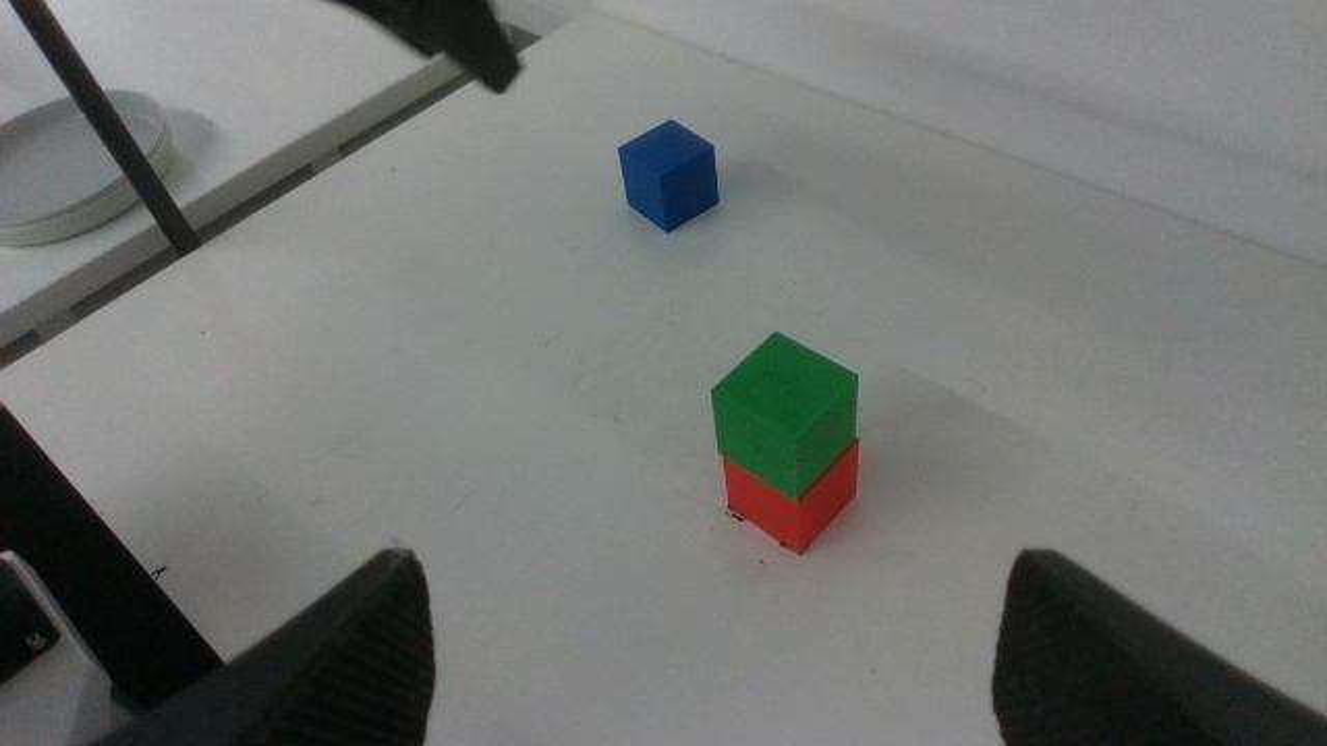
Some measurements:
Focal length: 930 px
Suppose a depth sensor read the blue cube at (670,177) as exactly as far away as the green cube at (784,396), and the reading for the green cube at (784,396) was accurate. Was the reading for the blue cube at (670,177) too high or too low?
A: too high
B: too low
B: too low
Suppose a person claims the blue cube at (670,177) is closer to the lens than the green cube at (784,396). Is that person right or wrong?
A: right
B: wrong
B: wrong
